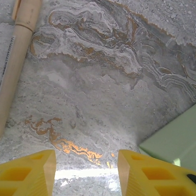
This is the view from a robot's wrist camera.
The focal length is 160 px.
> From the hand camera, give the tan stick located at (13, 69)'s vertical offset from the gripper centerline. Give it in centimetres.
Up: 4.3 cm
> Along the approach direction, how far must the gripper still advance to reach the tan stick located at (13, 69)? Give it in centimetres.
Around 3.5 cm
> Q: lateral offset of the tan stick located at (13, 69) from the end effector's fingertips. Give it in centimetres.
Left: 4.9 cm
